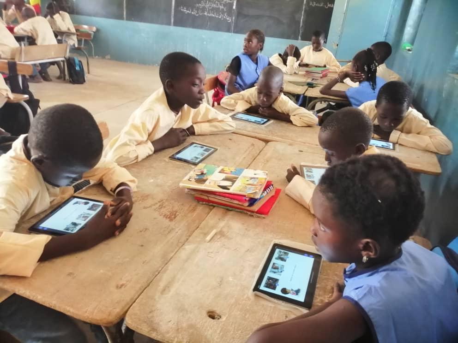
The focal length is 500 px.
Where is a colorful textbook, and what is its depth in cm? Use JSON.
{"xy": [226, 180], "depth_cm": 156.8}
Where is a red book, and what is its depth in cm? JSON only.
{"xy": [244, 209], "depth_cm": 148.5}
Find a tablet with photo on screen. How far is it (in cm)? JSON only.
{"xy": [289, 275], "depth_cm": 124.5}
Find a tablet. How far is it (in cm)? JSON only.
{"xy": [68, 216], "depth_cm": 137.6}
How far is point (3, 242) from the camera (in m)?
1.183
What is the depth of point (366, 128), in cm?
176.0
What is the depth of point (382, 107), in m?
2.281
